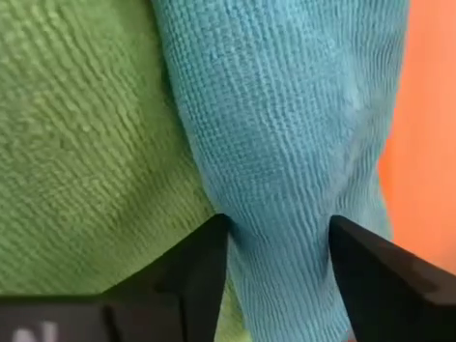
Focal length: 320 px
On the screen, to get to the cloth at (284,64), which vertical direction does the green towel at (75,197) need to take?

up

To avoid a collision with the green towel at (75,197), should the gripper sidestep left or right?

right

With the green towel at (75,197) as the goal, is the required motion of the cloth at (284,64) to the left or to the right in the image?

left

